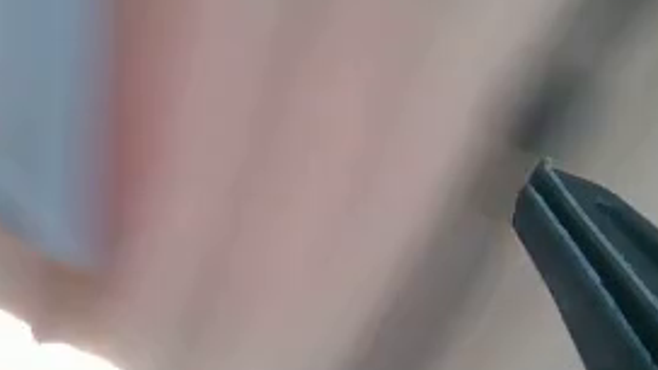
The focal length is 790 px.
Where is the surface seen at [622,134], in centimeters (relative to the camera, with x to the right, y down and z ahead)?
(24.6, -4.2, 72.6)

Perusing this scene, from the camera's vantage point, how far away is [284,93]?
76.7 cm

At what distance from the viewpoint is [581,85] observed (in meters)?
0.715

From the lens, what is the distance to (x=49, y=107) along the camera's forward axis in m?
0.579

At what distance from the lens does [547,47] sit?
703 mm

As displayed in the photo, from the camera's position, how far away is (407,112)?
0.752 m

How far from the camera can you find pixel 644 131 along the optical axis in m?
0.720

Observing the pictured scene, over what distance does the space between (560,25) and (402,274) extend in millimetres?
291

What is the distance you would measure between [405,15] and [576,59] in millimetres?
146

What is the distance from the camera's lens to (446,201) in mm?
790

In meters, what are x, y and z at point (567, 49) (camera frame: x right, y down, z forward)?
(0.194, -0.112, 0.702)

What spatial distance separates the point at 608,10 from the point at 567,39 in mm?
37

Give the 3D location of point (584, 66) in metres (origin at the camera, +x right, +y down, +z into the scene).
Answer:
(0.209, -0.098, 0.706)

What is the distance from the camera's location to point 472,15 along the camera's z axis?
700 mm

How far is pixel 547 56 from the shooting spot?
70.8 cm
